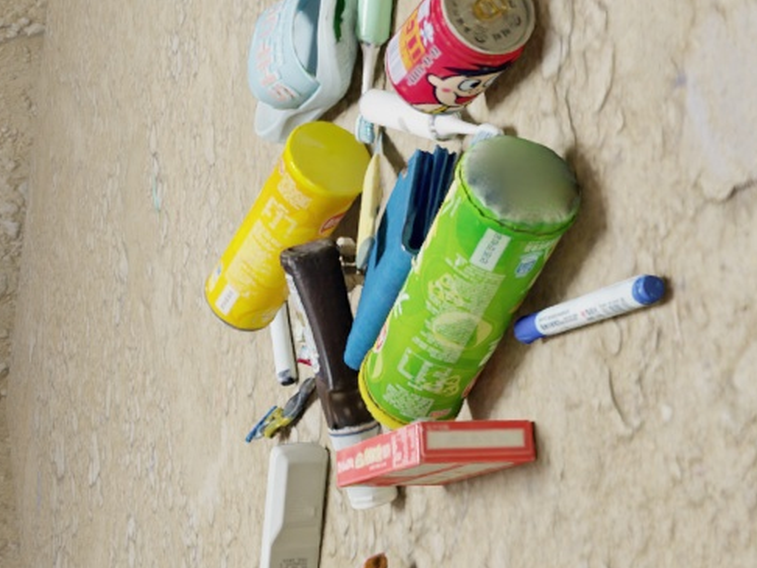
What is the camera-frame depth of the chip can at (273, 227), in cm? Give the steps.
Edges: (346, 128), (233, 327)
Physical span across the line of sight ≈ 18.7 cm
Span in pixels = √((346 - 233)² + (327 - 128)²) = 229 px
Focal length ≈ 1430 px
Depth = focal length · physical span / span in pixels = 1430 · 18.7 / 229 = 116.8 cm
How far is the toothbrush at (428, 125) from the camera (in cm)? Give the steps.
Edges: (365, 92), (497, 135)
Physical span across the line of sight ≈ 9.5 cm
Span in pixels = √((497 - 365)² + (135 - 92)²) = 139 px
Depth = focal length · physical span / span in pixels = 1430 · 9.5 / 139 = 97.7 cm
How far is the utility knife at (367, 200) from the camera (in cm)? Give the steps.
Edges: (379, 131), (362, 269)
Physical span across the line of sight ≈ 9.8 cm
Span in pixels = √((379 - 362)² + (269 - 131)²) = 139 px
Depth = focal length · physical span / span in pixels = 1430 · 9.8 / 139 = 100.8 cm
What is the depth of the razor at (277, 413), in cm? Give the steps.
Edges: (246, 442), (317, 384)
Physical span across the line of sight ≈ 8.2 cm
Span in pixels = √((317 - 246)² + (442 - 384)²) = 92 px
Depth = focal length · physical span / span in pixels = 1430 · 8.2 / 92 = 127.5 cm
